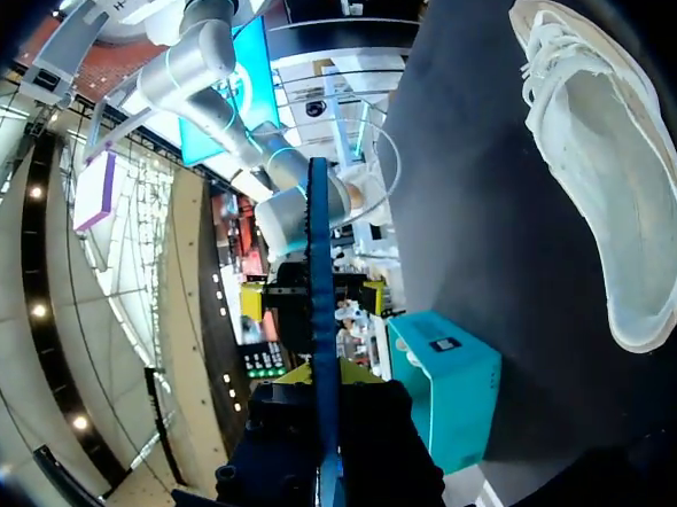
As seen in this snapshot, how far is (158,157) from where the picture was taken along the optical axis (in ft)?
13.475

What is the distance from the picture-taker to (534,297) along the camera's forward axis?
244 millimetres

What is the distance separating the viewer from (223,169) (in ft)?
15.481

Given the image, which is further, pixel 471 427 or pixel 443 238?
pixel 443 238

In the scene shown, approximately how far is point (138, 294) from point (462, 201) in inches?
224.98

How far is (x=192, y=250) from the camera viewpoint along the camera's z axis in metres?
5.201

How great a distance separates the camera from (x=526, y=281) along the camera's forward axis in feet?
0.856

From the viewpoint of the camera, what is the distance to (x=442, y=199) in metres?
0.493

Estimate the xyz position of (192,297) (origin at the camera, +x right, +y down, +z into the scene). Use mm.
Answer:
(-3521, 1032, 5024)

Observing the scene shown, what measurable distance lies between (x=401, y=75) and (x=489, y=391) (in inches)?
82.83

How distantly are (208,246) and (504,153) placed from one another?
6894mm

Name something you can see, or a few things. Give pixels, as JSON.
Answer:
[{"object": "insole", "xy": [318, 272]}]

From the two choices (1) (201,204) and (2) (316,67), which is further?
(1) (201,204)

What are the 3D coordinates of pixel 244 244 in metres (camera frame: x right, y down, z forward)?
(-2.540, -0.251, 6.275)

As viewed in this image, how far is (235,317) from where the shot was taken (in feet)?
20.740

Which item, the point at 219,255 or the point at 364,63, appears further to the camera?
the point at 219,255

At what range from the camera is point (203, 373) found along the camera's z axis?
15.732 ft

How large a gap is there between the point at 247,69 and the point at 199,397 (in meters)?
6.419
